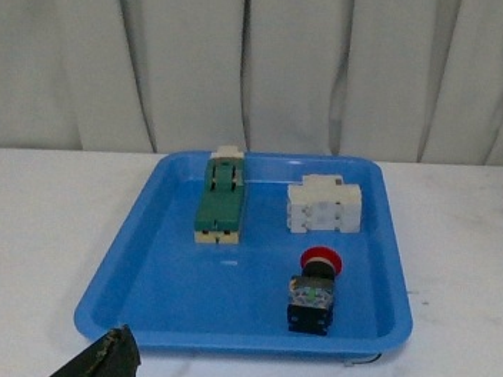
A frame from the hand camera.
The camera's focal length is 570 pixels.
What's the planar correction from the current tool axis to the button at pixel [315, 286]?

Move 0.2 cm left and 22.2 cm down.

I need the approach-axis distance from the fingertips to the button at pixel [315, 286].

30.6 cm more.

